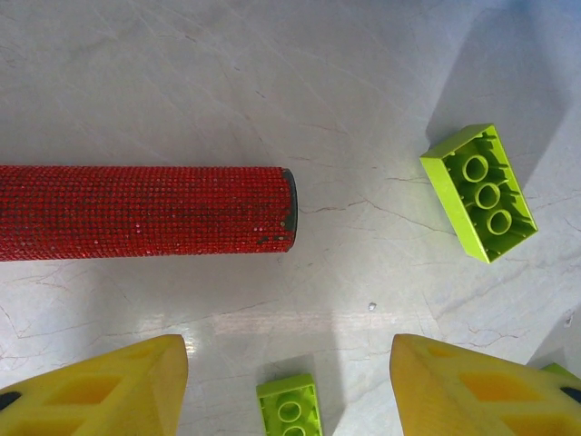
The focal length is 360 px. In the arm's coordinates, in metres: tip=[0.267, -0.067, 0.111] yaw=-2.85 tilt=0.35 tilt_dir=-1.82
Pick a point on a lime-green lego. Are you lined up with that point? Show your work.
Lime-green lego: pixel (468, 170)
Where the gripper would land: (253, 259)
Error right in the image ≈ 0.108 m
Error up in the image ≈ 0.045 m
Image right, in the arm's axes = (cos(yaw), sin(yaw)) = (cos(-2.85), sin(-2.85)) = (-0.958, -0.287)
Image up, in the arm's axes = (-sin(yaw), cos(yaw)) = (0.287, -0.958)
Move = error right × image right + error up × image up = 0.108 × (-0.958, -0.287) + 0.045 × (0.287, -0.958) = (-0.091, -0.074) m
New position = tip + move = (0.267, -0.067) + (-0.091, -0.074) = (0.176, -0.141) m
Distance to move = √((-0.091)² + (-0.074)²) = 0.117 m
Lined up (within 0.02 m)? 0.117 ≥ 0.02, so no
